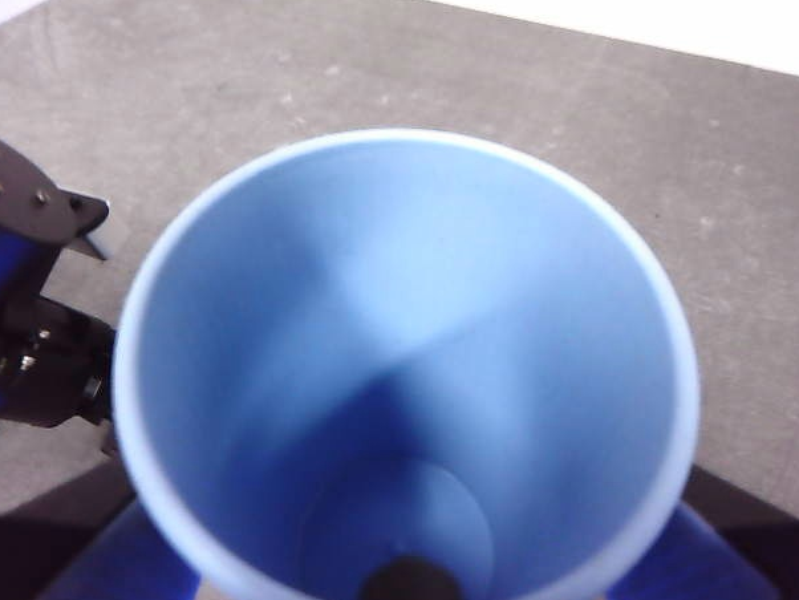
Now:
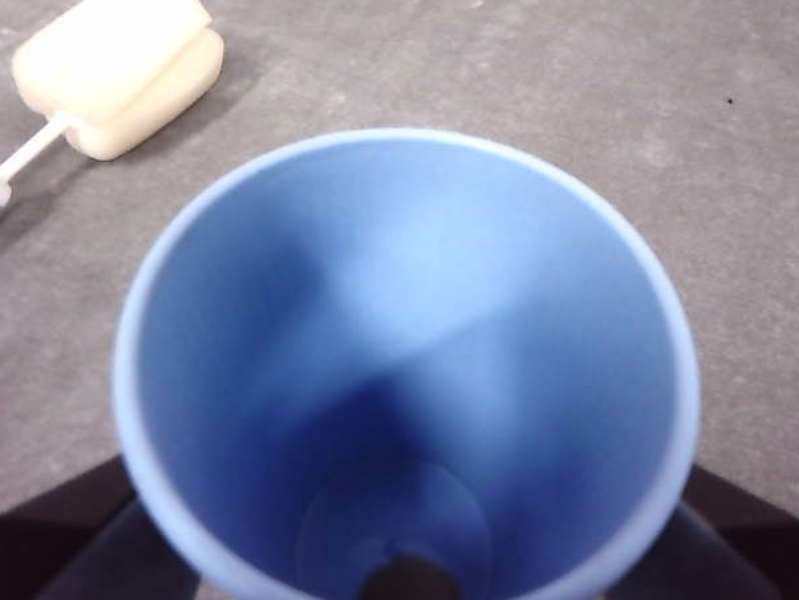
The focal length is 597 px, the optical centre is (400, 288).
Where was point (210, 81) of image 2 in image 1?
hidden
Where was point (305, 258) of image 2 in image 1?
moved
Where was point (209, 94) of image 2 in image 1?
hidden
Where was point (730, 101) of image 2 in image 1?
[657, 217]
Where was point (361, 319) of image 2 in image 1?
moved
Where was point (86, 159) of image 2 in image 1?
hidden
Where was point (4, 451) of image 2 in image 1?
hidden
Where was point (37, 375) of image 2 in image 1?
hidden
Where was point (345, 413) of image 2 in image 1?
moved
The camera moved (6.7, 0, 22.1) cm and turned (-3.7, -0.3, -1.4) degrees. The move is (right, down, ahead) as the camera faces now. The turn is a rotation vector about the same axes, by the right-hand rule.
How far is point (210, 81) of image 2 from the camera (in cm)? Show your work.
Match in image 1: hidden, so can't triangulate
Estimated depth ≈ 27.8 cm
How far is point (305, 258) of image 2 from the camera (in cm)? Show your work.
Match in image 1: it moved, so can't triangulate
Estimated depth ≈ 10.5 cm
